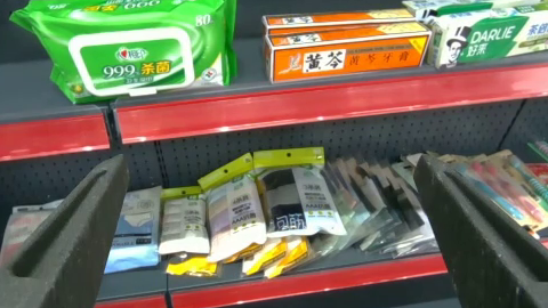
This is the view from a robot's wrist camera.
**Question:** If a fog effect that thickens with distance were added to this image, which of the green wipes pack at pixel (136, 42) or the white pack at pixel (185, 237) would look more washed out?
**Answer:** The white pack.

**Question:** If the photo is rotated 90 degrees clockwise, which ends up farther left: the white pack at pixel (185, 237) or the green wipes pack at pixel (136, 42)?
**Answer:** The white pack.

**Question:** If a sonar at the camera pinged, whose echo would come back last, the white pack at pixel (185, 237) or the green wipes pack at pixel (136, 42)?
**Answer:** The white pack.

